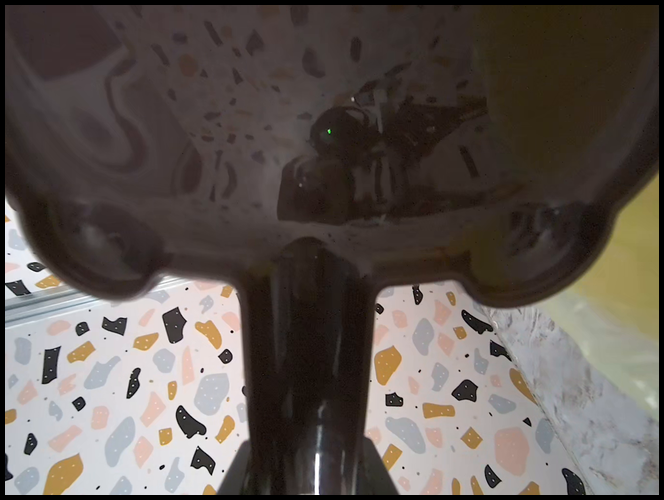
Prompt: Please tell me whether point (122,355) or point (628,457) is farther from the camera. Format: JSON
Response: {"answer": "point (122,355)"}

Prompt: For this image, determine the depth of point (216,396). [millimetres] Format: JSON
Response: {"answer_mm": 485}

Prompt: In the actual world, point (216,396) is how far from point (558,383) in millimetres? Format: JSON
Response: {"answer_mm": 474}

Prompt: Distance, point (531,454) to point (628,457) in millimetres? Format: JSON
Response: {"answer_mm": 148}

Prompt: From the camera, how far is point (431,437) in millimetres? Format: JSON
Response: {"answer_mm": 491}

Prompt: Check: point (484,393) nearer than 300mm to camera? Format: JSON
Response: {"answer": false}

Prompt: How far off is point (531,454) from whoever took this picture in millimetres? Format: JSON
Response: {"answer_mm": 492}

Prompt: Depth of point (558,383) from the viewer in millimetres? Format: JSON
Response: {"answer_mm": 431}

